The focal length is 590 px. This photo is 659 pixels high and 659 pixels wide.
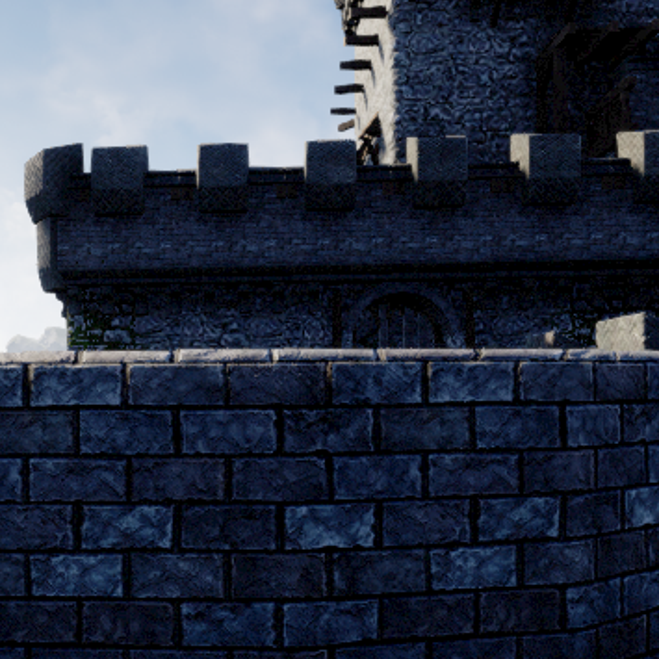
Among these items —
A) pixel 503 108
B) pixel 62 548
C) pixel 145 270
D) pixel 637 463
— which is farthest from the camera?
pixel 503 108

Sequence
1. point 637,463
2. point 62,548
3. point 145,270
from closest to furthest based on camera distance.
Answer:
point 62,548 < point 637,463 < point 145,270

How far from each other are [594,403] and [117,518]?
1436 mm

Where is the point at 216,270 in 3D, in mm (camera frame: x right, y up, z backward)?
(-3299, 1661, -16863)

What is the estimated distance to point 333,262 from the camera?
1718 centimetres

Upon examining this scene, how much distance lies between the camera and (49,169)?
16269 millimetres

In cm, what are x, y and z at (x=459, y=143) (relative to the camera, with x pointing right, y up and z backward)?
(338, 496, -1733)

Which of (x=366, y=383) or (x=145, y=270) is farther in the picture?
(x=145, y=270)

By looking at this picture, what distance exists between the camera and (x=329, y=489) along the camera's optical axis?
1620 mm

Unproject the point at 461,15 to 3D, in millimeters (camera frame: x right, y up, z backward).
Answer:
(4580, 11341, -23739)

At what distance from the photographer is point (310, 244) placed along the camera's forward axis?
17210mm

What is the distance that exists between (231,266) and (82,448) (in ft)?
51.2

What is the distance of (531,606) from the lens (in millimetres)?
1746

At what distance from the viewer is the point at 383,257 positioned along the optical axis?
17363 millimetres

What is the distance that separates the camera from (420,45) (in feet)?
77.1

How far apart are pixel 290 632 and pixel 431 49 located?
24809 millimetres

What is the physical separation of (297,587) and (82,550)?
0.60 meters

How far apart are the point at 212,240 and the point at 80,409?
52.0ft

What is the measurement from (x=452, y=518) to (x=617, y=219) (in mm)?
18297

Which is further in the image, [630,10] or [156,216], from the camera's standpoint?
[630,10]

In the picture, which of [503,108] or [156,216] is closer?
[156,216]

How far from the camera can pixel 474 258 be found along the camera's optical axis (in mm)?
17598

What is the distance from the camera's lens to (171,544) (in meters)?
1.54
